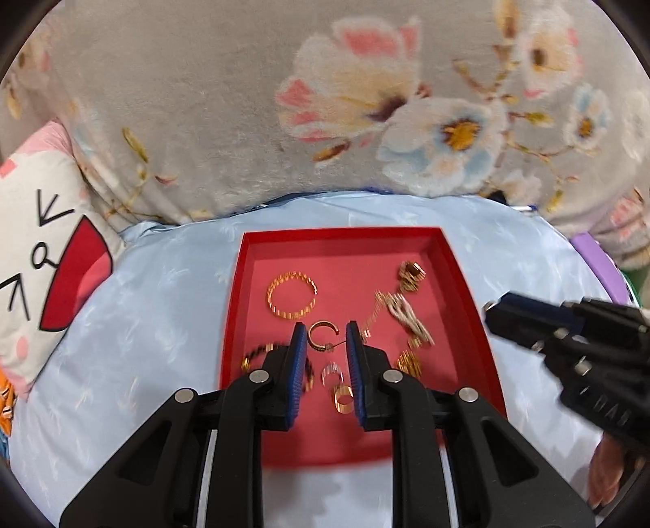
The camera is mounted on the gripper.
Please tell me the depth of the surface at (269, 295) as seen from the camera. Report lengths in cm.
roughly 27.5 cm
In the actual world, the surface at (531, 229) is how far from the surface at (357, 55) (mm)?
roughly 404 mm
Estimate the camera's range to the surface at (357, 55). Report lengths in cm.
roughly 20.6 cm
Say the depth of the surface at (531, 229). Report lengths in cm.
roughly 33.9 cm
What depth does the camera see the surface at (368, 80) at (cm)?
roughly 23.6 cm
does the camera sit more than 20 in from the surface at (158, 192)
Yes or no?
no
